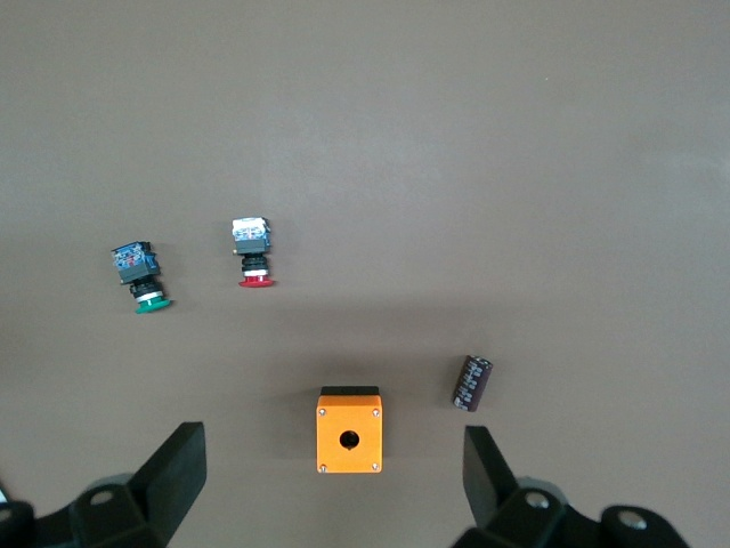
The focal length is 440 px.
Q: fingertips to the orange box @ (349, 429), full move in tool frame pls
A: 0.3 inches to the left / 5.8 inches down / 12.2 inches forward
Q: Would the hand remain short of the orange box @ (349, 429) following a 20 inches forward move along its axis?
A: Nope
